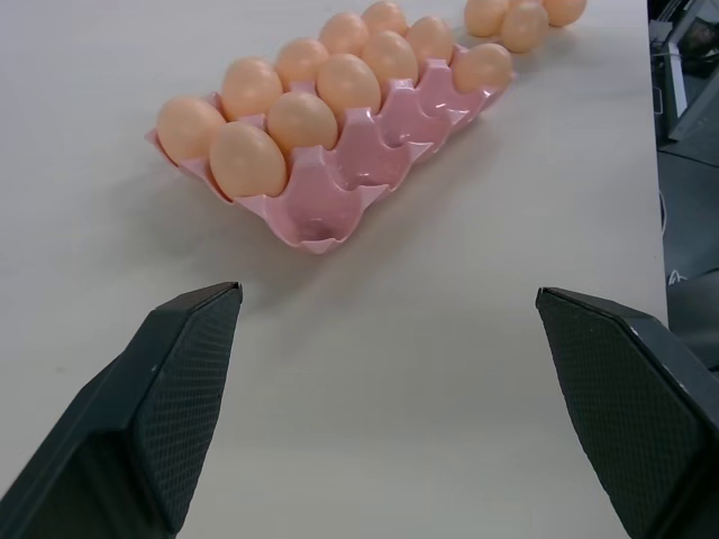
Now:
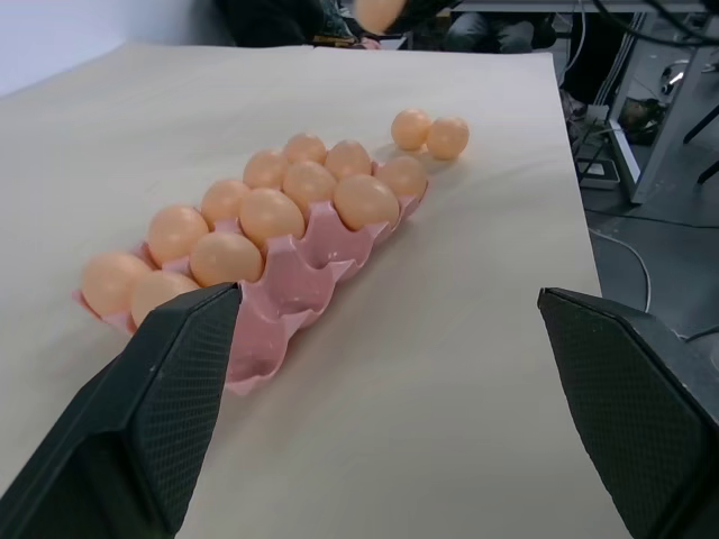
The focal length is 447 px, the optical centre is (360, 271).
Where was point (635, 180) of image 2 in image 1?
[679, 114]
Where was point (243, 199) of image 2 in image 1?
[322, 62]
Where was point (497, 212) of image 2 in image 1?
[565, 119]
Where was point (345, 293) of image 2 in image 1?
[408, 178]
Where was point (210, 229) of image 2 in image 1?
[285, 89]
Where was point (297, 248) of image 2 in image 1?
[375, 122]
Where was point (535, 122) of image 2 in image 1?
[615, 27]
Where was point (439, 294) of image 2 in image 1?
[502, 192]
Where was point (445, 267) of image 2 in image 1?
[509, 167]
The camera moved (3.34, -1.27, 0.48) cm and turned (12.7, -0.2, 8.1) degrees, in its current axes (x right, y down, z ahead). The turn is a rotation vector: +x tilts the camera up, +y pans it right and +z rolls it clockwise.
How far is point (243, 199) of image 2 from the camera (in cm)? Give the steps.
In image 1: (322, 62)
Lens distortion: small
Without the rotation = (322, 62) rotated by (-12.7, 0.2, -8.1) degrees = (306, 179)
Disparity in x = 306 − 243 = 63 px
Pixels from centre = 306 − 360 = -54 px
Depth = (focal length × move right − pixels from centre × move ahead) / disparity = (447 × 3.34 − (-54) × 0.48) / 63 = (1492.98 − (-25.92)) / 63 = 1518.9 / 63 = 24.1 cm
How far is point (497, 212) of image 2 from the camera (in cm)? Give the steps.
In image 1: (565, 119)
Lens distortion: small
Without the rotation = (565, 119) rotated by (-12.7, 0.2, -8.1) degrees = (540, 197)
Disparity in x = 540 − 497 = 43 px
Pixels from centre = 540 − 360 = 180 px
Depth = (focal length × move right − pixels from centre × move ahead) / disparity = (447 × 3.34 − 180 × 0.48) / 43 = (1492.98 − 86.4) / 43 = 1406.58 / 43 = 32.7 cm
